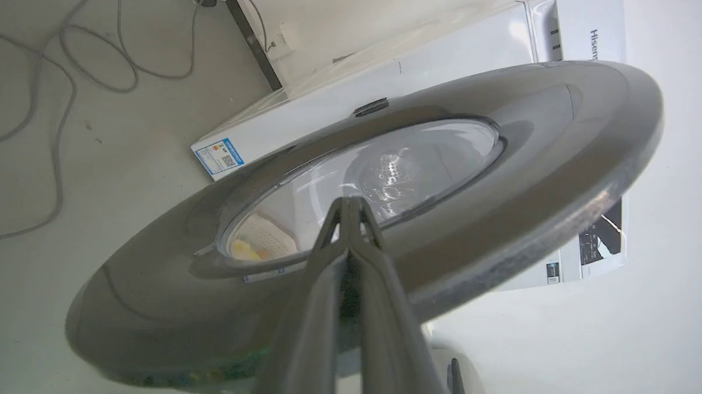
Pick the nearer of point (x=249, y=39) and point (x=82, y=250). Tell me briefly.
Answer:
Should be point (x=82, y=250).
Pick the nearer of point (x=93, y=154) and point (x=287, y=22). Tell me briefly.
Answer:
Should be point (x=93, y=154).
Pick the nearer of point (x=512, y=14) and point (x=566, y=312). Tell me briefly.
Answer:
Should be point (x=512, y=14).
